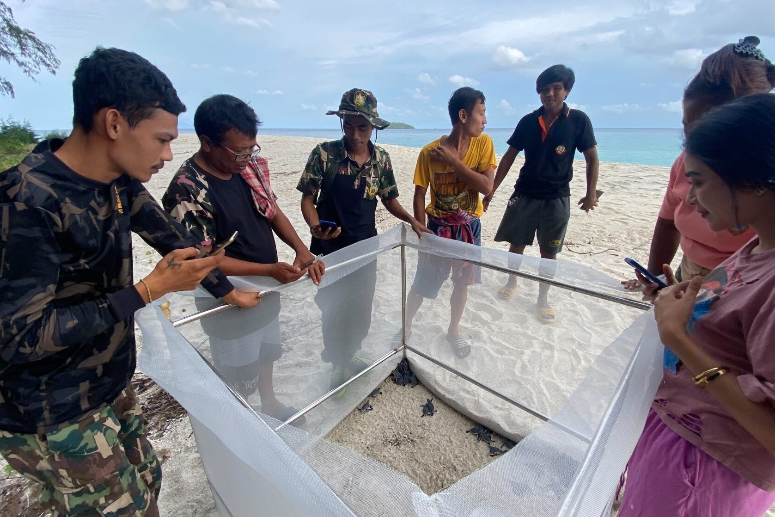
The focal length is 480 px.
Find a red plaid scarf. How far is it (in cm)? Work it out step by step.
Pixel: (260, 186)
Edges: (253, 158), (269, 218)
Size in pixels = √((269 - 253)² + (218 - 158)²) = 62 px
True size ≈ 28.4 cm
Depth = focal length · true size / size in pixels = 480 · 28.4 / 62 = 219.9 cm
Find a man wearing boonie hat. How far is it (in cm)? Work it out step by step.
Pixel: (353, 218)
Edges: (340, 383), (356, 88)
Size in pixels = √((356 - 340)² + (383 - 88)²) = 295 px
True size ≈ 159.5 cm
Depth = focal length · true size / size in pixels = 480 · 159.5 / 295 = 259.5 cm
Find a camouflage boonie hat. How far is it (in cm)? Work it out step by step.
Pixel: (361, 107)
Edges: (342, 98), (390, 122)
Size in pixels = √((390 - 342)² + (122 - 98)²) = 54 px
True size ≈ 27.6 cm
Depth = focal length · true size / size in pixels = 480 · 27.6 / 54 = 245.3 cm
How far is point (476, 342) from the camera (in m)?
2.594
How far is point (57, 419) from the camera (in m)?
1.363
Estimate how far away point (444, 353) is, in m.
2.800
